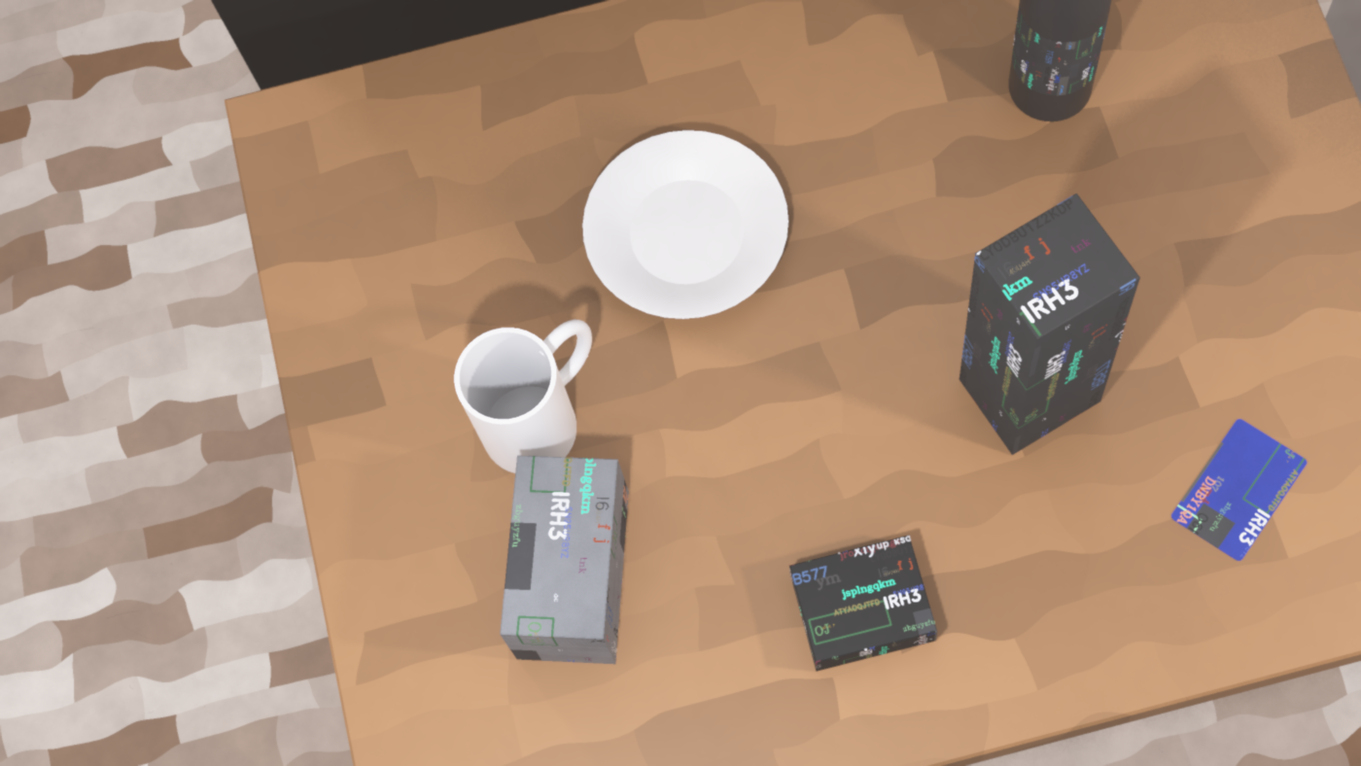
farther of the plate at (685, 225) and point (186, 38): Point (186, 38).
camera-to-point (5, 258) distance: 7.7 feet.
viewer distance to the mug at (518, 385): 4.8 feet.
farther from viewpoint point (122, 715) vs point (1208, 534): Point (122, 715).
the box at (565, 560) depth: 4.5 feet.
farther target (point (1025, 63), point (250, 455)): Point (250, 455).
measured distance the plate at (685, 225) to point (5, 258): 3.7 feet.
